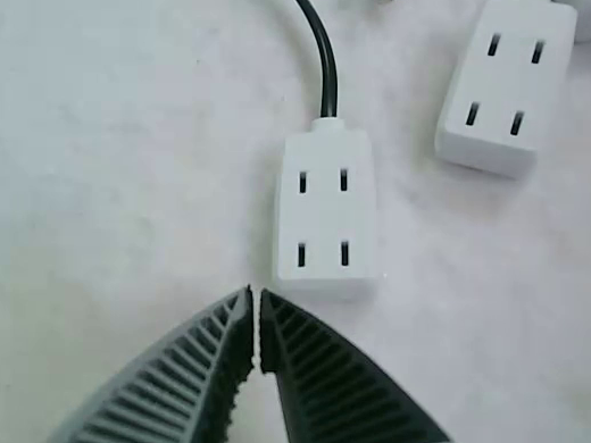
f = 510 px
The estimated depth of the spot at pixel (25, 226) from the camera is 19 centimeters.
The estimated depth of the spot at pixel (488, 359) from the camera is 14 centimeters.
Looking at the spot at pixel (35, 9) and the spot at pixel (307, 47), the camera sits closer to the spot at pixel (307, 47).
